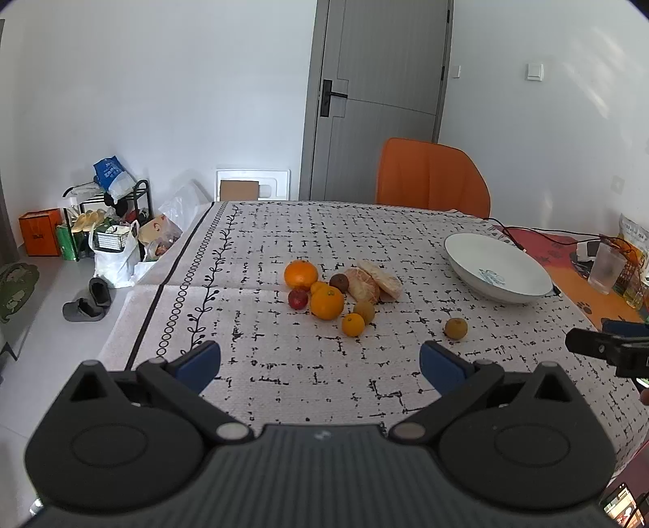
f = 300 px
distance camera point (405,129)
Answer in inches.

Maybe 69.6 inches.

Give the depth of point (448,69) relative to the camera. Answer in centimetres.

153.5 centimetres or so.

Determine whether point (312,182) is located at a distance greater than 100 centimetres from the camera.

Yes

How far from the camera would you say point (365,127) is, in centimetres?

About 173.2 centimetres from the camera.

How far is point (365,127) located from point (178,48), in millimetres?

Close to 1291 millimetres.

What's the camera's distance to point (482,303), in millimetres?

About 402 millimetres from the camera.

